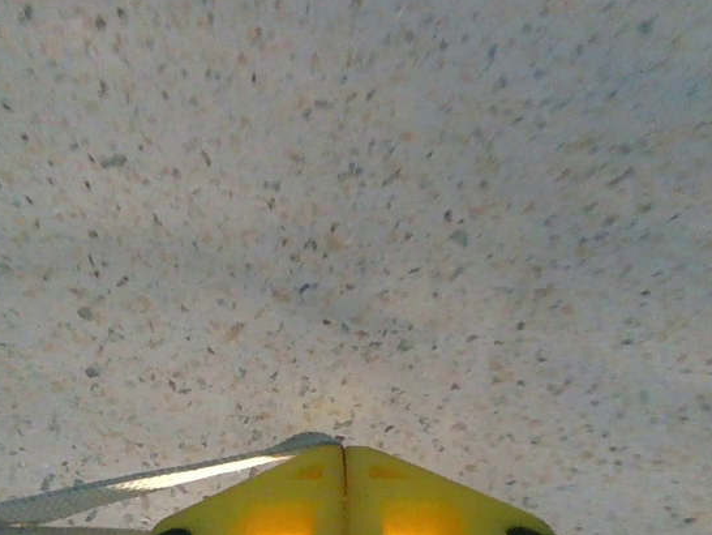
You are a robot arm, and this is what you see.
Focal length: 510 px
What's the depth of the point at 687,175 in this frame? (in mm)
155 mm.
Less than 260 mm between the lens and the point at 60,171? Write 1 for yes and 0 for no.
1
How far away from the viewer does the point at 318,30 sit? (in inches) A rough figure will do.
6 in.
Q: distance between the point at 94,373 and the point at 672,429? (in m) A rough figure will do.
0.17 m.
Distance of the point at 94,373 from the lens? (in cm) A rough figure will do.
14 cm.
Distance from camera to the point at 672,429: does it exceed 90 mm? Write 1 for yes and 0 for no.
1
